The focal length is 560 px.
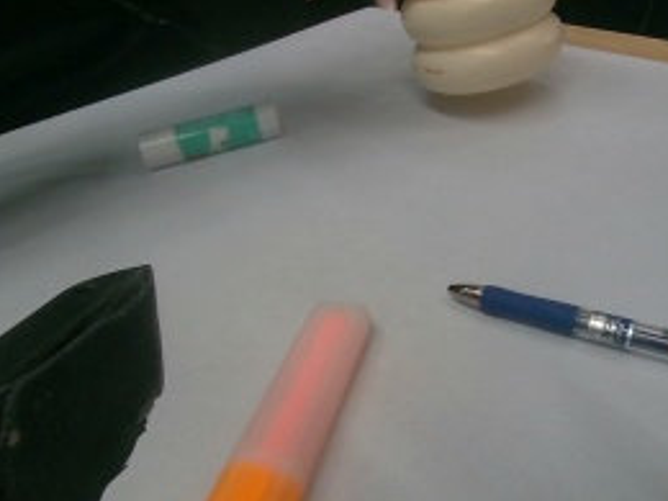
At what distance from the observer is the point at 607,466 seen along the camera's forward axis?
6.64 inches

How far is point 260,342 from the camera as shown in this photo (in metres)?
0.244

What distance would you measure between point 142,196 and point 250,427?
0.226 m

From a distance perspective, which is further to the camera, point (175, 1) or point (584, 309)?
point (175, 1)

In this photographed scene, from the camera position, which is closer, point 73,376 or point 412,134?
point 73,376

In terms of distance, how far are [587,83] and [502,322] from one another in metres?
0.251

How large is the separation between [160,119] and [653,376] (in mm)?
422

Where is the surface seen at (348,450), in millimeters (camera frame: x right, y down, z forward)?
(5, 70, 193)

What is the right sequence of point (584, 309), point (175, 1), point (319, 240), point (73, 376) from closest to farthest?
point (73, 376) → point (584, 309) → point (319, 240) → point (175, 1)

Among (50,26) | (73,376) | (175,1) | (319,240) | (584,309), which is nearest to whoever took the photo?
(73,376)

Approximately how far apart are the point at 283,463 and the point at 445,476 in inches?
2.06

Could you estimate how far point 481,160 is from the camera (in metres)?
0.334

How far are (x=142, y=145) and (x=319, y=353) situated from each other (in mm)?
246

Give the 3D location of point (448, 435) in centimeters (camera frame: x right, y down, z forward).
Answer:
(4.0, 6.4, 18.9)

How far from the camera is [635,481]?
16.3 centimetres

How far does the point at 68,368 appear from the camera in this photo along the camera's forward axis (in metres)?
0.066

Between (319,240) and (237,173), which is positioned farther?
(237,173)

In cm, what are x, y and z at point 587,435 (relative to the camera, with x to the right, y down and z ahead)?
(8.4, 6.1, 17.8)

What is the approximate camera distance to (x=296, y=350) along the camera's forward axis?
0.218 m

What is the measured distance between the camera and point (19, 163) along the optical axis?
0.464m

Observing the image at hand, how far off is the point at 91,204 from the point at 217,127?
97 millimetres

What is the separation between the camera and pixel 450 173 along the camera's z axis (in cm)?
32.7

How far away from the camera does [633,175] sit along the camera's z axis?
29.1 centimetres
